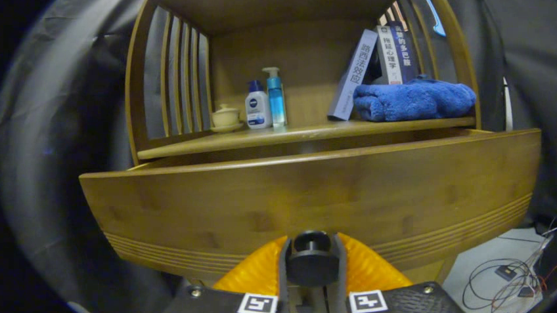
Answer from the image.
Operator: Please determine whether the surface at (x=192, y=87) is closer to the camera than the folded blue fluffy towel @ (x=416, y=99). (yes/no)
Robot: No
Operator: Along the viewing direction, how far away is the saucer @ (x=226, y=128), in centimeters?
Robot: 52.6 cm
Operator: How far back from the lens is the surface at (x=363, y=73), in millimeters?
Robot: 397 mm
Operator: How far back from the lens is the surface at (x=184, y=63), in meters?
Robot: 0.443 m
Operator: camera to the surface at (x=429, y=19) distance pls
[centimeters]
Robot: 51.2 cm
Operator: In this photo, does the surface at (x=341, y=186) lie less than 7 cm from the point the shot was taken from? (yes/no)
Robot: No
